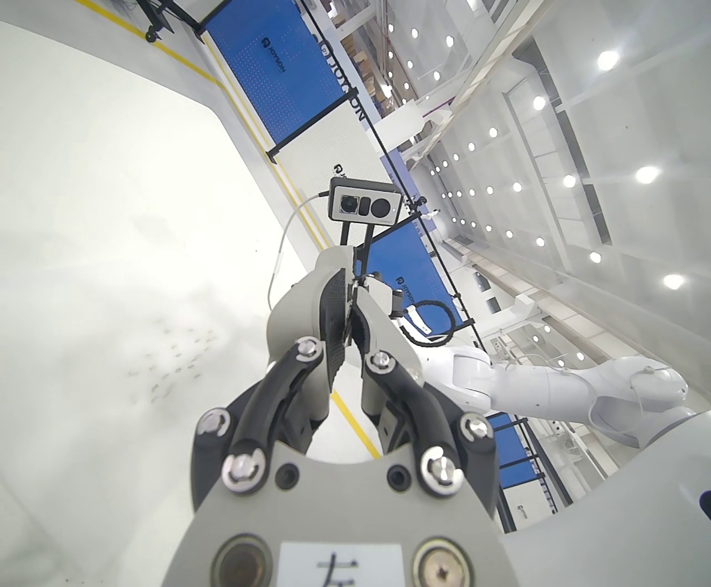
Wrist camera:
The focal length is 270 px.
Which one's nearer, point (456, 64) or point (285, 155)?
Point (285, 155)

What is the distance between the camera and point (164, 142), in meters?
0.39 metres

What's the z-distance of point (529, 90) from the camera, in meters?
5.74 metres

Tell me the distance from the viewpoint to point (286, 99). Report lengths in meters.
2.78 metres

